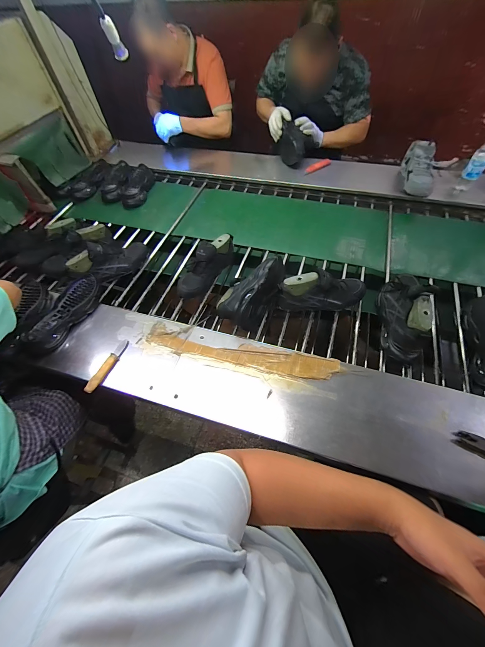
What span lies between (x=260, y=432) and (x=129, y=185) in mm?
1211

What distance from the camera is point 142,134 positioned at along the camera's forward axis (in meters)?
1.606

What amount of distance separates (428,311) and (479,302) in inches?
10.19

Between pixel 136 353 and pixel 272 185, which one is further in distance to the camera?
pixel 272 185

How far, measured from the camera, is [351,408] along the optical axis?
1.999 feet

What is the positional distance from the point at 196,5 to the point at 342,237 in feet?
5.524

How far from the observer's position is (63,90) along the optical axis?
1.205 metres

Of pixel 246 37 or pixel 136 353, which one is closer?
pixel 136 353

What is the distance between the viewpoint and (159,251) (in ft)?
3.296

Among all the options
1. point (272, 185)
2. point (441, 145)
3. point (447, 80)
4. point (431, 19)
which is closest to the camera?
point (272, 185)

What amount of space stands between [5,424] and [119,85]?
1757 mm

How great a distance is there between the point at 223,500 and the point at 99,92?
192.6 cm

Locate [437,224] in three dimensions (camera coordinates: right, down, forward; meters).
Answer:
(0.781, -0.395, 1.045)

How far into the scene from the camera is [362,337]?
1.103 meters

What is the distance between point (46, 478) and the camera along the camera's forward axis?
0.656 metres

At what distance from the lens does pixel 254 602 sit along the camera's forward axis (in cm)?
19.9

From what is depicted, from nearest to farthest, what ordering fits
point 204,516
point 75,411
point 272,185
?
point 204,516 → point 75,411 → point 272,185

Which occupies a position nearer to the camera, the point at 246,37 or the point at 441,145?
the point at 246,37

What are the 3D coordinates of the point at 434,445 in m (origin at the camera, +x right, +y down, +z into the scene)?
(0.421, 0.266, 0.572)

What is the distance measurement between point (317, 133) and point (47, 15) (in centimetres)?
123.4

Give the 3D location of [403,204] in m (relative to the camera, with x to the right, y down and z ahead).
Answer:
(0.685, -0.505, 1.111)

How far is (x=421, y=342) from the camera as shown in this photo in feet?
2.127

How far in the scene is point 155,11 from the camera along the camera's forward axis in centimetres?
122.6
